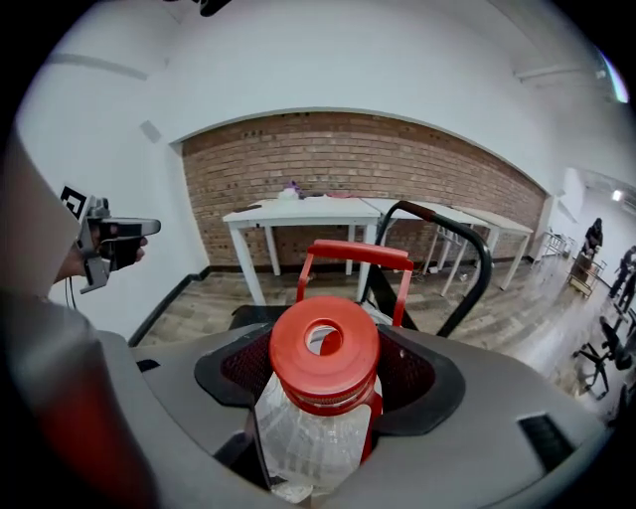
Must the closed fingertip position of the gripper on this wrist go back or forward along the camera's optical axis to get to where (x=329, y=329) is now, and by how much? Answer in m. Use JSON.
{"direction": "back", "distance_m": 0.021}

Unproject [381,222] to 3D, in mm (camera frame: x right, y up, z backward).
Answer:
(283, 164, -737)

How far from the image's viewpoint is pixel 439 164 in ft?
3.428

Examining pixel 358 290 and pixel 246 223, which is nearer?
pixel 246 223

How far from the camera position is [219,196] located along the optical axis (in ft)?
3.784

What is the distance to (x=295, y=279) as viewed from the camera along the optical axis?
143.7 centimetres

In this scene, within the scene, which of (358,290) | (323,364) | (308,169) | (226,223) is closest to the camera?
(323,364)

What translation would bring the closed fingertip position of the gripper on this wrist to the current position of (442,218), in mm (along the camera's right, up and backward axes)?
(320, 150, -232)

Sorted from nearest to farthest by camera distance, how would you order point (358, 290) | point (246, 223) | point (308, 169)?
point (246, 223)
point (358, 290)
point (308, 169)

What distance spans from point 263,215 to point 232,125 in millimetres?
993

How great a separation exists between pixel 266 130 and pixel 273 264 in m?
1.177

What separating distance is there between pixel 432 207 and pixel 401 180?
13.73 inches

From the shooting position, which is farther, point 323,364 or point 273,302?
point 273,302

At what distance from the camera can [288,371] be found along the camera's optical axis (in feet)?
0.203

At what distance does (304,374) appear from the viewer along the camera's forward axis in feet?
0.201

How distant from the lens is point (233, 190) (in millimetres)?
1139

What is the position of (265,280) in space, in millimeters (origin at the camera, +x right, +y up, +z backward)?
(-592, -264, -1418)

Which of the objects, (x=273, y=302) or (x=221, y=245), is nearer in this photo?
(x=273, y=302)

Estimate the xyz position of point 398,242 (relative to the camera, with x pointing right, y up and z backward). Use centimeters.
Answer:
(72.0, 12.0, -139.5)

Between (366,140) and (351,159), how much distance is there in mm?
195

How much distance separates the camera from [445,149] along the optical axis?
3.203 feet

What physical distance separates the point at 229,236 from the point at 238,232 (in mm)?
770

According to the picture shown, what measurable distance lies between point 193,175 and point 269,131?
83.4 cm

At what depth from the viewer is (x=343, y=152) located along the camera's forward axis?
1.039 m

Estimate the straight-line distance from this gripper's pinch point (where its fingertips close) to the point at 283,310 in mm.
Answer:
874

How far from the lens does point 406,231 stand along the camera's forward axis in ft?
4.414

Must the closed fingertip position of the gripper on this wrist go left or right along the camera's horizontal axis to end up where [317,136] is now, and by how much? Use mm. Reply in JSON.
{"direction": "left", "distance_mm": 56}
